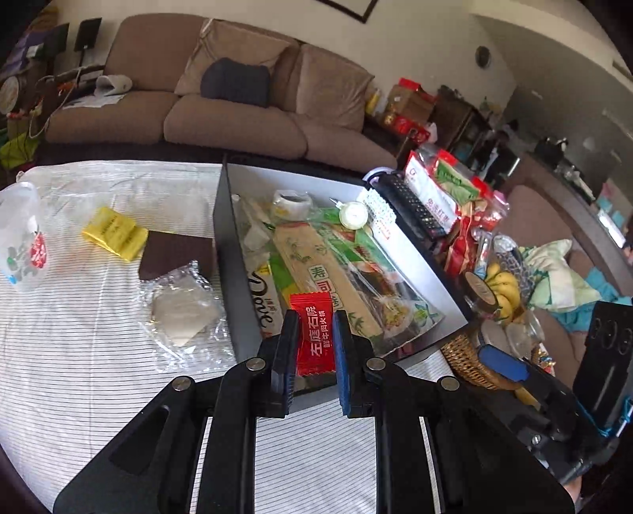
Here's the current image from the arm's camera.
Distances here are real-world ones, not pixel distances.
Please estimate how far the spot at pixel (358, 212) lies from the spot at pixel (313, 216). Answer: About 91 mm, straight-line.
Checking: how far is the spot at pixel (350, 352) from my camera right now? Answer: Approximately 85 mm.
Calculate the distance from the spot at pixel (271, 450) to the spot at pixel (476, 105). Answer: It comes to 3582 mm.
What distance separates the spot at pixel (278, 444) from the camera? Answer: The spot at pixel (278, 444) sits about 191 mm away.
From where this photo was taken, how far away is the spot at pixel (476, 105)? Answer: The depth is 2171 mm.
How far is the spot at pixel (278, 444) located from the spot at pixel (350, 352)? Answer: Roughly 194 mm in a straight line.
